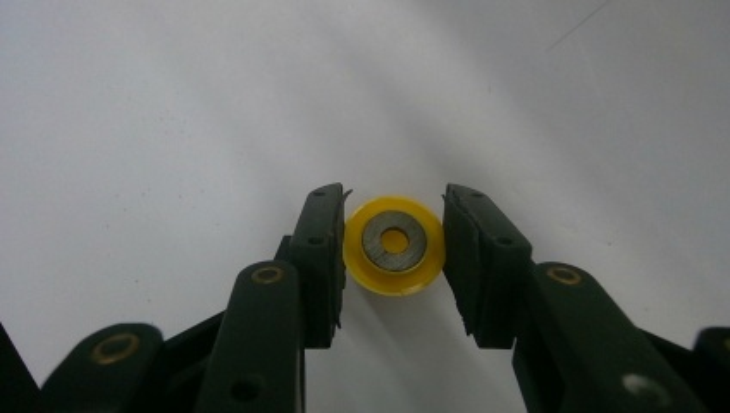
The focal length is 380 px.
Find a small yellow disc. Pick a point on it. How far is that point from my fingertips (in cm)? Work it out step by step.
Where the fingertips would meet: at (394, 228), depth ≈ 11.2 cm
Small yellow disc: at (393, 250), depth ≈ 9.0 cm
Forward = object depth − fingertip depth = 9.0 − 11.2 = -2.2 cm
Right of the fingertips ≈ -0.2 cm
Down from the fingertips ≈ 0.4 cm
Total distance = √(forward² + right² + down²) = √((-2.2)² + (-0.2)² + 0.4²) = 2.2 cm
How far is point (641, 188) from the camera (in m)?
0.13
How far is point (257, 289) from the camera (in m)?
0.07
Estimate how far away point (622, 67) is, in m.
0.14
